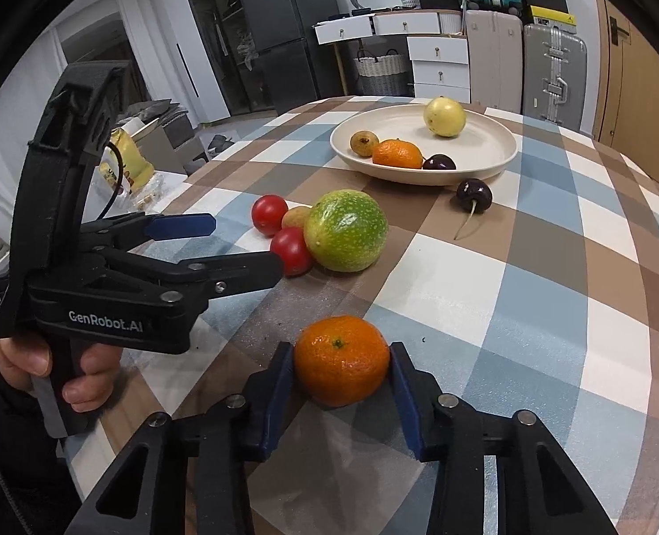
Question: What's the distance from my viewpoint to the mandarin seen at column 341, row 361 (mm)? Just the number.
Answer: 107

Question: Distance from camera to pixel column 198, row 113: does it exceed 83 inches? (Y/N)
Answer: Y.

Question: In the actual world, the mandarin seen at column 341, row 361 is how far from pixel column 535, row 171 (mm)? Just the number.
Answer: 308

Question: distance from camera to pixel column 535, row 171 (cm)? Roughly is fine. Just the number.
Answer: 23

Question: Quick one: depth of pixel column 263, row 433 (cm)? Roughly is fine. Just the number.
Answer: 7

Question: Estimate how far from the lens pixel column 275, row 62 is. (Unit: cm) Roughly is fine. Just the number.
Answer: 190

